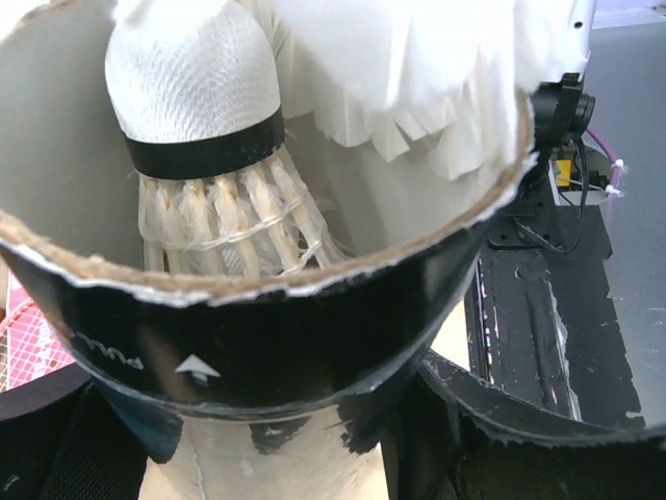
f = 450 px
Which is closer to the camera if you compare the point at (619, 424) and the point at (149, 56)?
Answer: point at (149, 56)
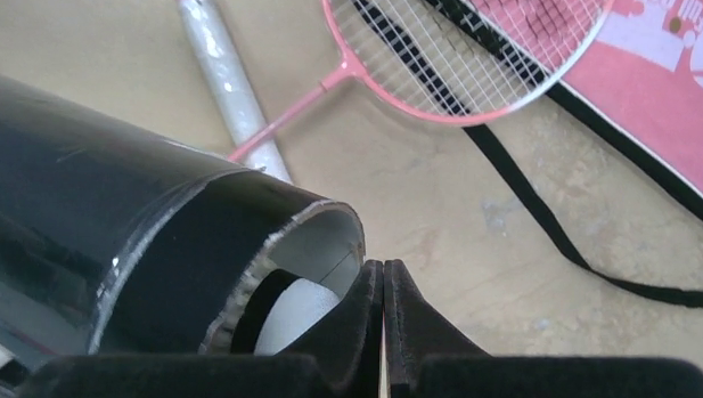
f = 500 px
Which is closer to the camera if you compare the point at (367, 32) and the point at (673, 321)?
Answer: point at (367, 32)
